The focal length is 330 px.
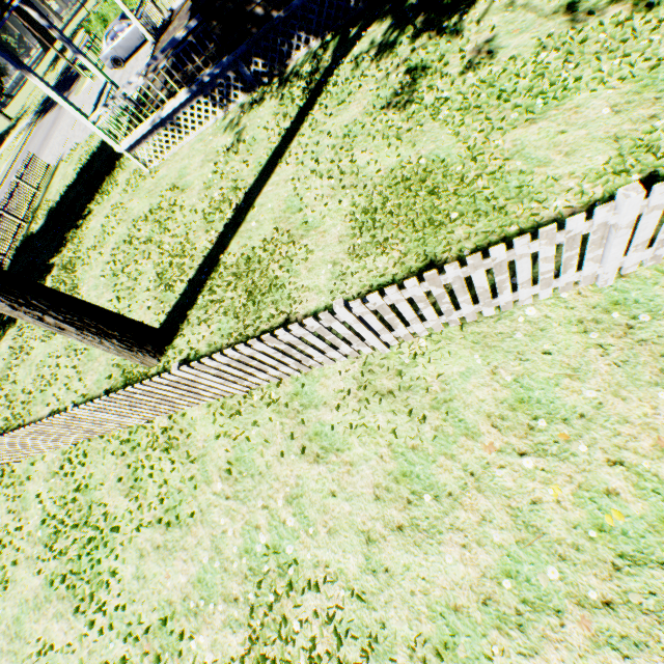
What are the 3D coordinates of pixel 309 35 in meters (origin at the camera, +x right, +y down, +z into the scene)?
(-0.60, -8.03, 9.00)

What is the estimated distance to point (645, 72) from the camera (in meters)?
4.24

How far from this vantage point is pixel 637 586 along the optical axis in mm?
2662

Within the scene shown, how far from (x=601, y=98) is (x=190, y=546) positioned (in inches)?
334

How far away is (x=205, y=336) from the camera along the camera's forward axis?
6652 millimetres

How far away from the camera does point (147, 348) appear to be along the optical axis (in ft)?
22.2

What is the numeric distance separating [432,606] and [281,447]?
2517mm

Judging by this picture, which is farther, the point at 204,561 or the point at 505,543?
the point at 204,561

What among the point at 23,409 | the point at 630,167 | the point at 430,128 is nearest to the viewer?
the point at 630,167

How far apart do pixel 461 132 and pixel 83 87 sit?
34.3 m

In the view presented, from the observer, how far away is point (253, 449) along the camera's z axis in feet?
16.5

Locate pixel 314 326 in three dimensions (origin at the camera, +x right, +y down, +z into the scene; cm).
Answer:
(-19, -6, 372)

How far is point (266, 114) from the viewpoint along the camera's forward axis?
9055 millimetres

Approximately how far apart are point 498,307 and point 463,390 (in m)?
1.09

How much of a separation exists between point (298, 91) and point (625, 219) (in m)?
8.64

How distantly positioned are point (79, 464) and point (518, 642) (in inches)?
322

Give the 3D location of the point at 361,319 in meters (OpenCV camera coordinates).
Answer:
(0.34, -0.15, 3.82)

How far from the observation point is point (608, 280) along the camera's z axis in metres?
3.46

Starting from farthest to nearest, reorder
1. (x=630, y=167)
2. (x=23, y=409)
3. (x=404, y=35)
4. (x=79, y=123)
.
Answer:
1. (x=79, y=123)
2. (x=23, y=409)
3. (x=404, y=35)
4. (x=630, y=167)

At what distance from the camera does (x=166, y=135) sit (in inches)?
491

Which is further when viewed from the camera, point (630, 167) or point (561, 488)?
point (630, 167)

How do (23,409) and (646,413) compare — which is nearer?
(646,413)

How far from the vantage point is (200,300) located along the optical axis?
723cm
